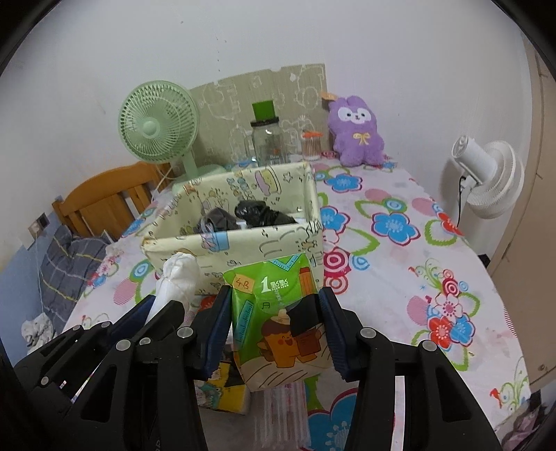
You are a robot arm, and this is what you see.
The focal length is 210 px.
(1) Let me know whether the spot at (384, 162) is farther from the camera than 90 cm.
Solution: No.
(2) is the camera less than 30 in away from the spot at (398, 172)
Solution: Yes.
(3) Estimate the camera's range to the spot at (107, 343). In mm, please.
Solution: I'd say 84 mm.
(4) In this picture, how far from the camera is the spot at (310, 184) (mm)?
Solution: Roughly 235 mm.
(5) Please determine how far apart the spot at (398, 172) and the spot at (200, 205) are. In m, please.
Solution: Looks like 0.444 m.
